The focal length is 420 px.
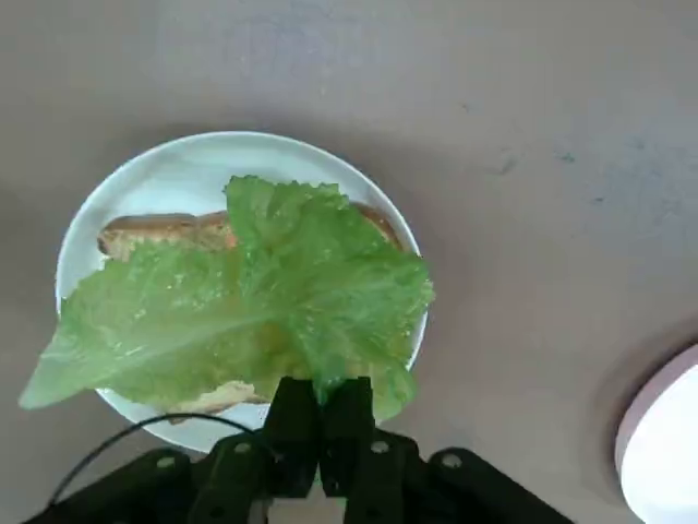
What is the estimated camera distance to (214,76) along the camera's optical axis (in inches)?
7.62

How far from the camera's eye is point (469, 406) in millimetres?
279

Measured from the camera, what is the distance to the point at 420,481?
0.096m

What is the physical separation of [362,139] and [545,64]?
0.097m

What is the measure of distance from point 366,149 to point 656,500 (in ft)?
1.088

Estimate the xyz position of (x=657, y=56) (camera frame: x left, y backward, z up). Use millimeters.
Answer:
(-153, -210, 105)

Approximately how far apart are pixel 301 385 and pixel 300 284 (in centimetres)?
3.3

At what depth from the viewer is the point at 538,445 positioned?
29.8 cm

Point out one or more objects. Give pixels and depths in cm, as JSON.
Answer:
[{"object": "plate", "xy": [143, 180], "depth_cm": 19.4}, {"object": "bread", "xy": [147, 231], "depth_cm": 19.3}, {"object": "leaf", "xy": [252, 307], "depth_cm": 14.1}]

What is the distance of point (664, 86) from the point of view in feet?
0.708

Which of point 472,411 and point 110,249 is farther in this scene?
point 472,411

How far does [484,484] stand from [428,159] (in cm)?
16.3

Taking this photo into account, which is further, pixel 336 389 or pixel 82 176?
pixel 82 176

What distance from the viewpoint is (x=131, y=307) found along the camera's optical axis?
0.139 metres

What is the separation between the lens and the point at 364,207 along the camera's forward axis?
20.7 centimetres

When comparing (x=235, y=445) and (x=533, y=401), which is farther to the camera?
(x=533, y=401)

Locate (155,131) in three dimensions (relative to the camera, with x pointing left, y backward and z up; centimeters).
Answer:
(9.4, -19.9, 6.4)

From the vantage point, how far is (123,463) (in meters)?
0.268
